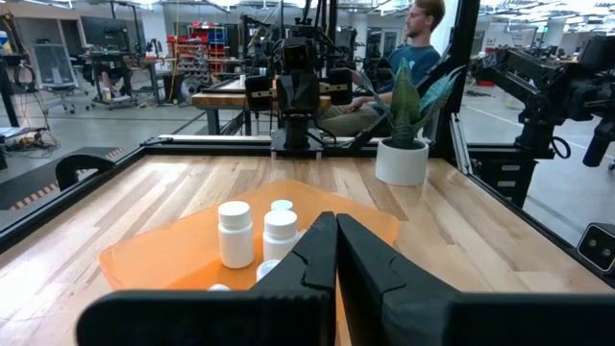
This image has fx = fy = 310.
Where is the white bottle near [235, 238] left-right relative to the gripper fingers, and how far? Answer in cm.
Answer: Left 9.6 cm
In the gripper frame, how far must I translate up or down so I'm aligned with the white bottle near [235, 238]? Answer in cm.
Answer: Down 13.5 cm
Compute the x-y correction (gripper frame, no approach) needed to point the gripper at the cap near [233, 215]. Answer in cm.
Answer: Left 9.7 cm, down 10.8 cm
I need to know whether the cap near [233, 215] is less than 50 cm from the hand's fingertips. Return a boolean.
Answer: True
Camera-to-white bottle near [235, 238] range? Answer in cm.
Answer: ~35.8 cm
